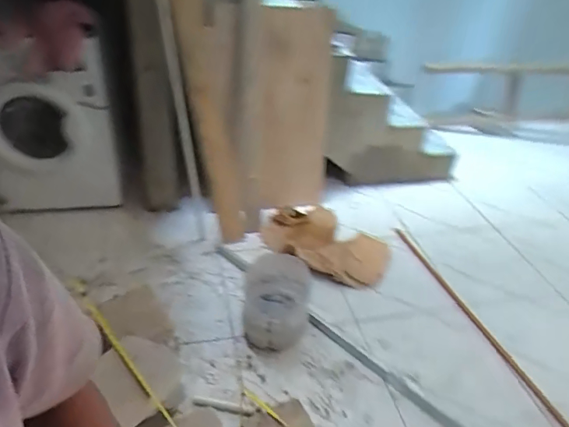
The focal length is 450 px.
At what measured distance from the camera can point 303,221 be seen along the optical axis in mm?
2181

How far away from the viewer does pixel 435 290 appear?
1.997 metres

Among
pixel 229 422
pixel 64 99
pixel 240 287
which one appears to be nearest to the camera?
pixel 229 422

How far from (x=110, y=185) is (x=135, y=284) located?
22.41 inches

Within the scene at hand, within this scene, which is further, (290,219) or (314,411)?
(290,219)

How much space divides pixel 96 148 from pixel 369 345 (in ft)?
4.429

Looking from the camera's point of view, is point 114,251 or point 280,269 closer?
point 280,269

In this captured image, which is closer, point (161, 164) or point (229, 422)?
point (229, 422)

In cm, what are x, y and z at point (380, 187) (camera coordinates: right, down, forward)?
(59.8, -16.3, 281.0)

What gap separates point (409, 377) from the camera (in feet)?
5.491

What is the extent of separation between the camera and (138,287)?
1576mm

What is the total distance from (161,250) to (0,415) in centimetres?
189.2

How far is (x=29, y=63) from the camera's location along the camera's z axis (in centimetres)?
165.6

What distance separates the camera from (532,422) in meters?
1.433

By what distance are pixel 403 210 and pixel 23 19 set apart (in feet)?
6.153

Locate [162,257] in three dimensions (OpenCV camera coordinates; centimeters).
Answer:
(-55.9, 20.1, 205.7)

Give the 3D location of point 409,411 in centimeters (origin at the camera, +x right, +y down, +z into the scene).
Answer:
(43.2, 68.5, 156.1)

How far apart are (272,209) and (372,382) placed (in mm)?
923

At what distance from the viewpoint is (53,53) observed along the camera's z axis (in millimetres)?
1613

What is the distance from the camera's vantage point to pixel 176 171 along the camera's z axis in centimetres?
214.1

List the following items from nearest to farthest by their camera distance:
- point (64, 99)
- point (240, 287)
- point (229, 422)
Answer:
point (229, 422), point (64, 99), point (240, 287)

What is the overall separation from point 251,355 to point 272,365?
9.3cm

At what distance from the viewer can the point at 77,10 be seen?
57.14 inches
